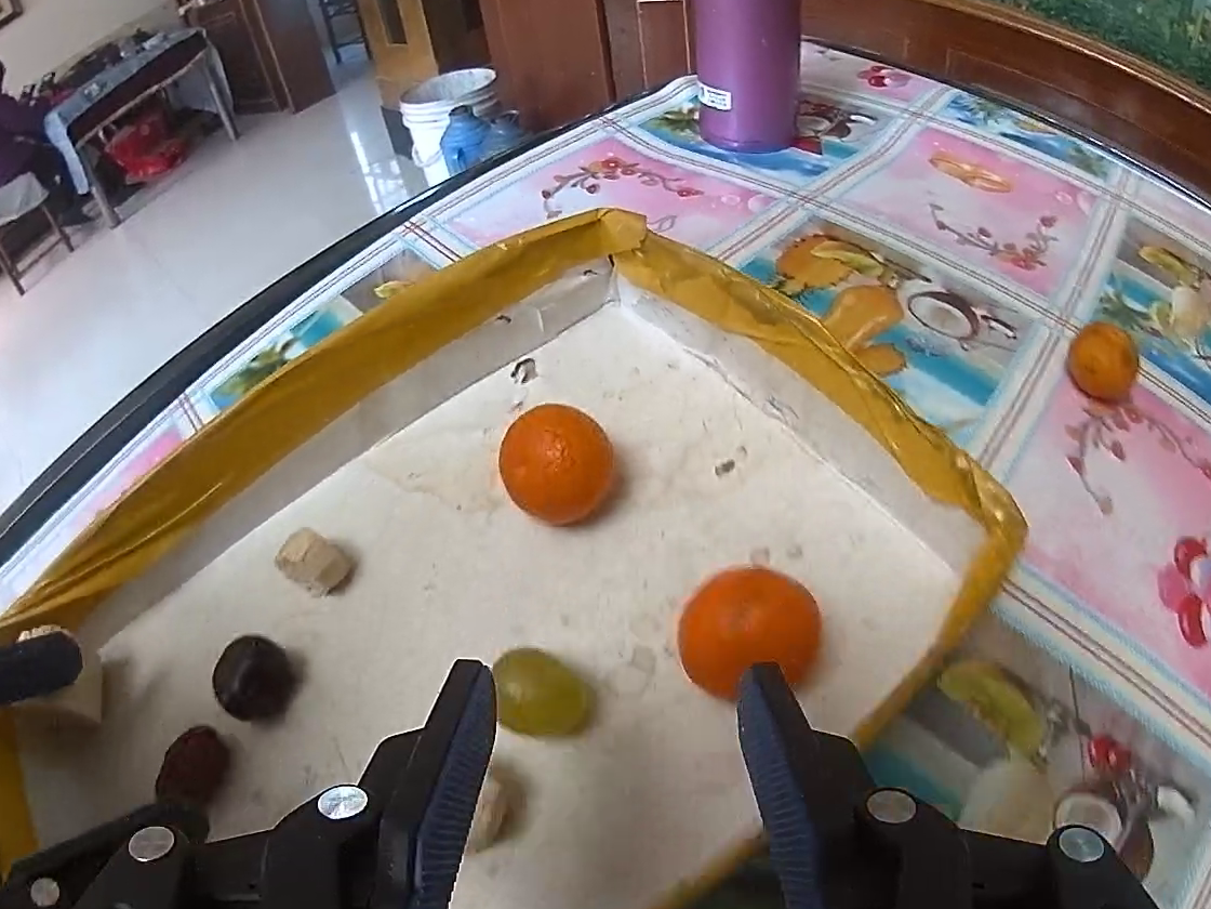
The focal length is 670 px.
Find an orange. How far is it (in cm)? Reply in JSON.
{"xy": [743, 620], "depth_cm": 15.6}
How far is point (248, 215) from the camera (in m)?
2.157
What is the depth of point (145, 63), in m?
2.096
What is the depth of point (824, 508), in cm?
19.8
